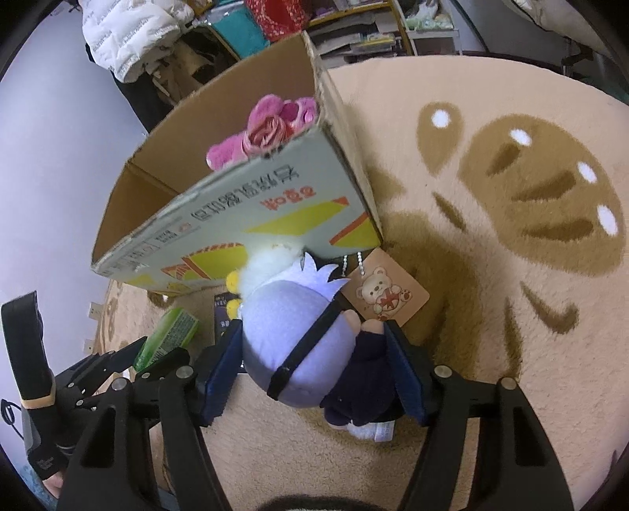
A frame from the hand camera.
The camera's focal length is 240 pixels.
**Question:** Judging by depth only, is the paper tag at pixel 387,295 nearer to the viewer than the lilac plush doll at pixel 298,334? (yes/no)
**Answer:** no

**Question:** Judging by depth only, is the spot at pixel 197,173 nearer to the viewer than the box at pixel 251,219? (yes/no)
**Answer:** no

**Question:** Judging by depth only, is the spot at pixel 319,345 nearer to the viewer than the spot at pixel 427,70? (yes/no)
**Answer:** yes

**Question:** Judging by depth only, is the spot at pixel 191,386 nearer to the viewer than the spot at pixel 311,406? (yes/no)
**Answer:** yes

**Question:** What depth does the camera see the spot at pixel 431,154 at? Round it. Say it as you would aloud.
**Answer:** seven inches

